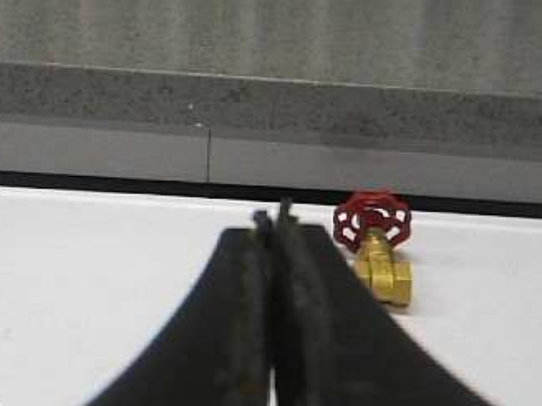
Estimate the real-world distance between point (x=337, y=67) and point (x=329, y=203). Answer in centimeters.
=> around 10.2cm
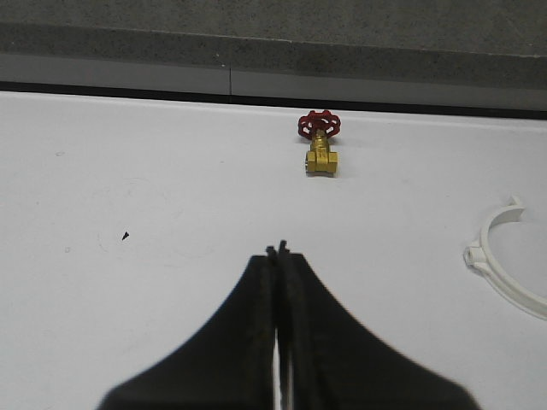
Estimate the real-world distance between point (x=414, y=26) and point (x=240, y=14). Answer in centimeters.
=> around 22.8cm
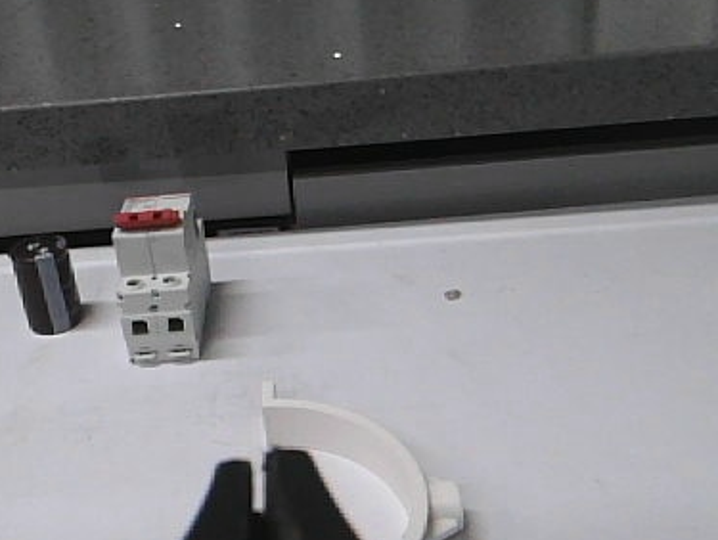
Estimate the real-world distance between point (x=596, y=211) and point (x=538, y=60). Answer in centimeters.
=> around 10.2cm
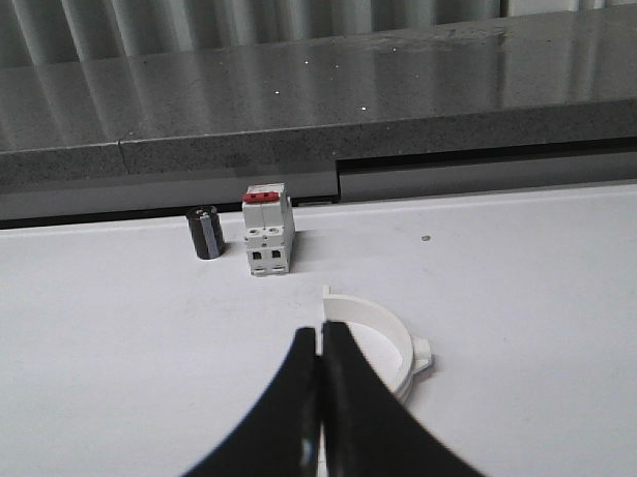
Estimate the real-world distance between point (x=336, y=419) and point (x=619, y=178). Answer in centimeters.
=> around 57.5cm
